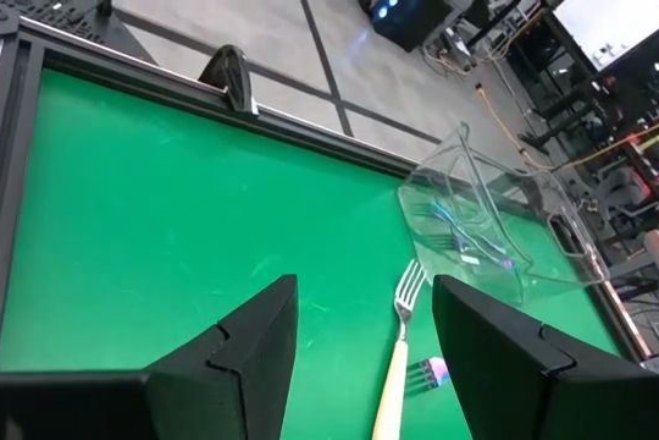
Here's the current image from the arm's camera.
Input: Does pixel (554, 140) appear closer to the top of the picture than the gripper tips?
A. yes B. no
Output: A
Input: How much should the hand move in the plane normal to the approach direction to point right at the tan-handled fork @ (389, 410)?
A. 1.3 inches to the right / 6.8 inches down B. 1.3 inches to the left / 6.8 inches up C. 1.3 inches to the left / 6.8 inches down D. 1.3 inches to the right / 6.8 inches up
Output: A
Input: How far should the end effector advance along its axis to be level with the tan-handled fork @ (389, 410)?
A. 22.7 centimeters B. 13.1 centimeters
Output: B
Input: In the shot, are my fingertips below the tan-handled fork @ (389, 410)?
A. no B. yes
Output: A
